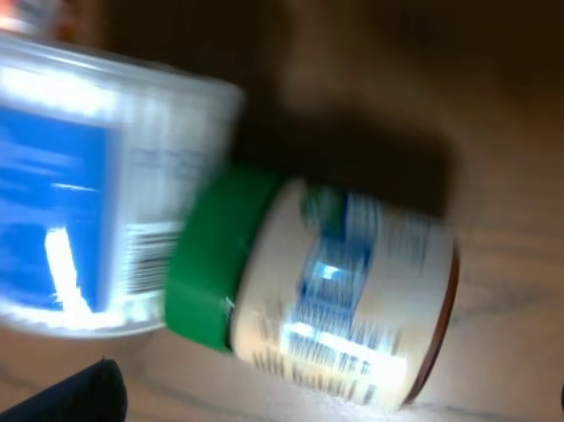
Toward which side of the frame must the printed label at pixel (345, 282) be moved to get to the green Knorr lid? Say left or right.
left
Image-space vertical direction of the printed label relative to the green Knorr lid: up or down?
down
